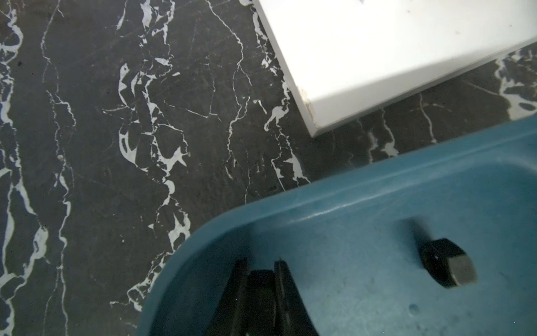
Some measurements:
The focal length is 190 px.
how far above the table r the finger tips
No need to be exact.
0.03 m.
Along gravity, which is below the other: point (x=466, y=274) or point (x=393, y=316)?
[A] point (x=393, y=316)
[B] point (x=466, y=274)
A
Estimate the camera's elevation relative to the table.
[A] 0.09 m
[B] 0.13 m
B
